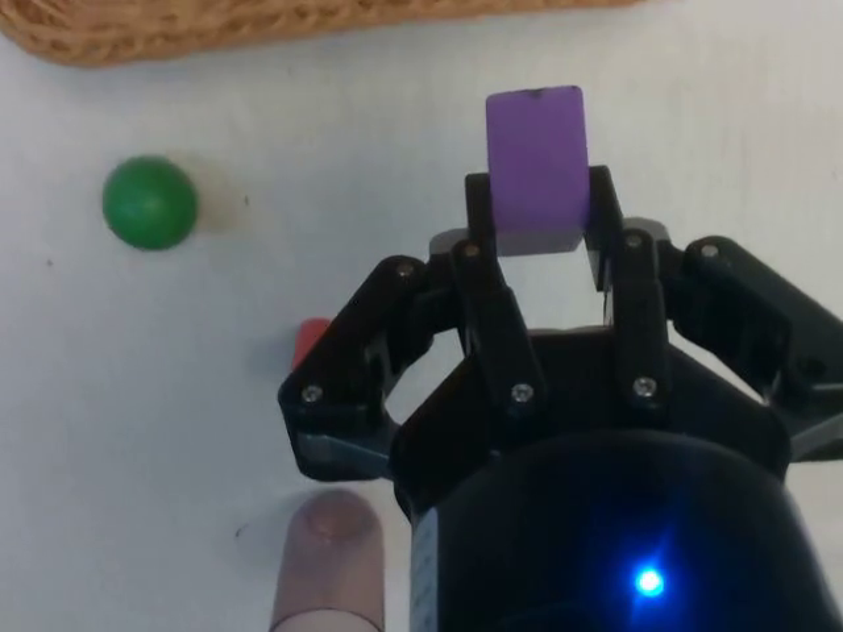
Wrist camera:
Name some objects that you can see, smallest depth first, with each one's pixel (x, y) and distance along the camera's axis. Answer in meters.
1. green ball: [149, 203]; 0.382 m
2. pinkish brown bottle: [332, 572]; 0.478 m

